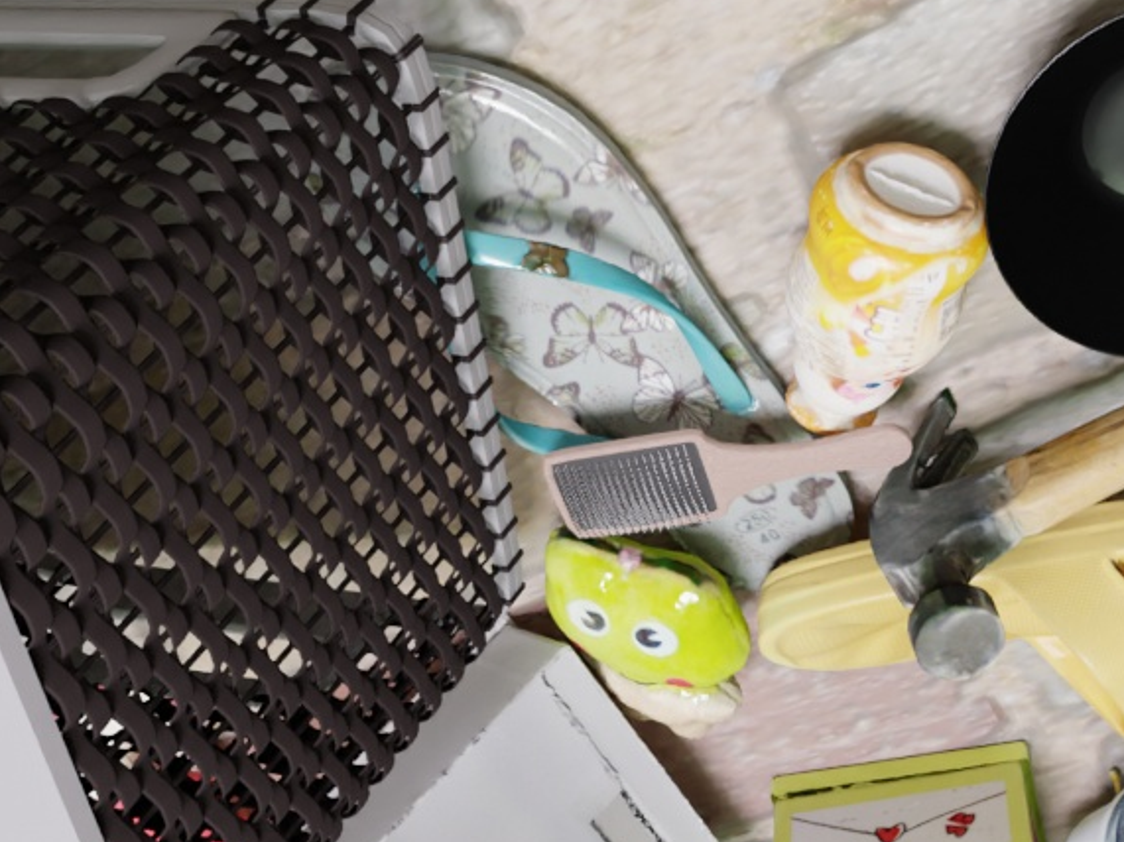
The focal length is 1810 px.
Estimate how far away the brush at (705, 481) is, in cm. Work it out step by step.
Opposite edges: (551, 497), (913, 446)
Physical size parallel to the image plane ≈ 13.5 cm
Size in the image = √((913 − 551)² + (497 − 446)²) = 366 px
Distance = focal length × physical size / size in the image = 1810 × 13.5 / 366 = 66.8 cm
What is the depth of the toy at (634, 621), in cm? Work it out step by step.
Opposite edges: (553, 622), (748, 624)
Physical size parallel to the image plane ≈ 8.0 cm
Size in the image = √((748 − 553)² + (624 − 622)²) = 195 px
Distance = focal length × physical size / size in the image = 1810 × 8.0 / 195 = 74.3 cm
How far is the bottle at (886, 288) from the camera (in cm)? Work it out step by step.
Opposite edges: (914, 143), (848, 430)
Physical size parallel to the image plane ≈ 10.4 cm
Size in the image = √((914 − 848)² + (430 − 143)²) = 294 px
Distance = focal length × physical size / size in the image = 1810 × 10.4 / 294 = 64.0 cm
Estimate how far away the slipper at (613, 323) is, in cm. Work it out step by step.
Opposite edges: (430, 54), (772, 571)
Physical size parallel to the image plane ≈ 22.7 cm
Size in the image = √((772 − 430)² + (571 − 54)²) = 620 px
Distance = focal length × physical size / size in the image = 1810 × 22.7 / 620 = 66.3 cm
